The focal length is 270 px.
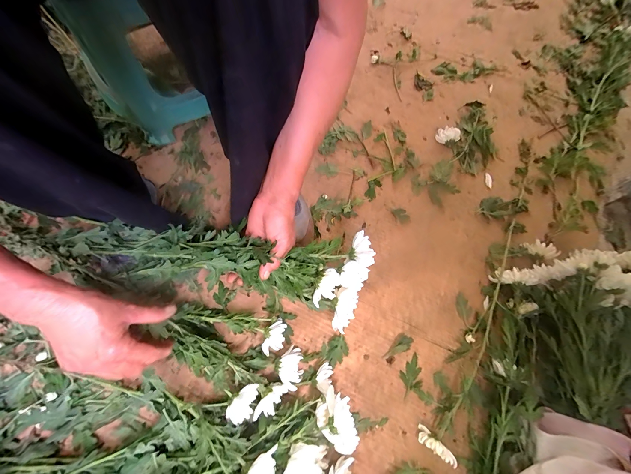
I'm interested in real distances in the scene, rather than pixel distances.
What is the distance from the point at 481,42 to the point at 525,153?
1.252 feet

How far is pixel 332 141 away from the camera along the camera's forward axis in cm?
57.7

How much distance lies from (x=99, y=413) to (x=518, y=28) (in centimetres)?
126.7

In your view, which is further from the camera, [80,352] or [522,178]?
[522,178]

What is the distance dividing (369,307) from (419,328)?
3.46 inches

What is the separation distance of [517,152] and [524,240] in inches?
8.06

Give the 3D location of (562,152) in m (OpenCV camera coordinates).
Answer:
(0.529, -0.180, 0.573)

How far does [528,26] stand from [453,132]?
1.648 ft

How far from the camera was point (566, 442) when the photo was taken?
33.7 cm

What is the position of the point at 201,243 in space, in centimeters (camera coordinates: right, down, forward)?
(-16.9, 1.0, 39.9)

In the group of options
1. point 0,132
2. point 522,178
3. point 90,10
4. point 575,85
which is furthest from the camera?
point 575,85

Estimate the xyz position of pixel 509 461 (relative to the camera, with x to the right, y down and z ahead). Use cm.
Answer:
(26.2, 30.3, 36.2)

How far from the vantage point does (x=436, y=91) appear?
65.3 cm

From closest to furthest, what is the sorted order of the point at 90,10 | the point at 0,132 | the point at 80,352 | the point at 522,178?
the point at 0,132, the point at 80,352, the point at 90,10, the point at 522,178

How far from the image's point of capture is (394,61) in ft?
2.260

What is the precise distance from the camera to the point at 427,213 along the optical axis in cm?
53.2

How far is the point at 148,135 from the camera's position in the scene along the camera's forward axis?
0.548 m

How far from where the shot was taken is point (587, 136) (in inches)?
22.68

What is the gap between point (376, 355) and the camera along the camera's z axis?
0.426 metres

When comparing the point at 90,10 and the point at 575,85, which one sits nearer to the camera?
the point at 90,10

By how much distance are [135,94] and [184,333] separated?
42.4 cm

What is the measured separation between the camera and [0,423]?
368 millimetres

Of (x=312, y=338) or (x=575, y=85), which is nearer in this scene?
(x=312, y=338)
